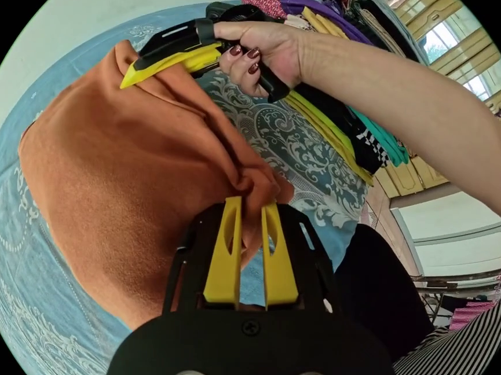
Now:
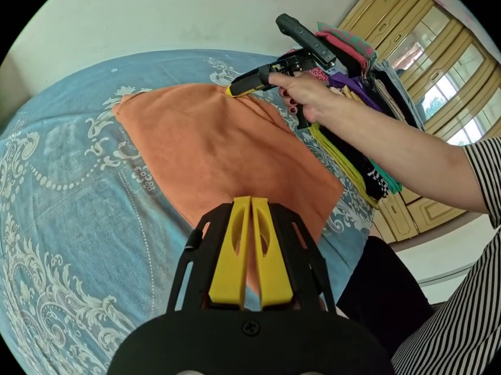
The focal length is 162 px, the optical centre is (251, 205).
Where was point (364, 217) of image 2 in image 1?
[351, 202]
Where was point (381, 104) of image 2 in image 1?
[373, 38]
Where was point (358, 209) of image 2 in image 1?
[342, 191]
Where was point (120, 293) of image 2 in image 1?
[76, 333]
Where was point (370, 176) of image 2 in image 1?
[361, 139]
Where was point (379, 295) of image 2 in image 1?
[359, 314]
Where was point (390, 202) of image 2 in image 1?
hidden
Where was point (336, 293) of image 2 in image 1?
hidden
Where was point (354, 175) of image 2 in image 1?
[337, 138]
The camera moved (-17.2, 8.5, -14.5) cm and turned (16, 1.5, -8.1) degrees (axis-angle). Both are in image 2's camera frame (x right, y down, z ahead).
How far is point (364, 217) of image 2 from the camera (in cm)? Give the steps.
Same point in image 1: (351, 202)
Lens distortion: too large to triangulate
Depth ≈ 50.0 cm
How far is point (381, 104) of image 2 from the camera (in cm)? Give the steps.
Same point in image 1: (373, 38)
Lens distortion: too large to triangulate
Depth ≈ 69.8 cm
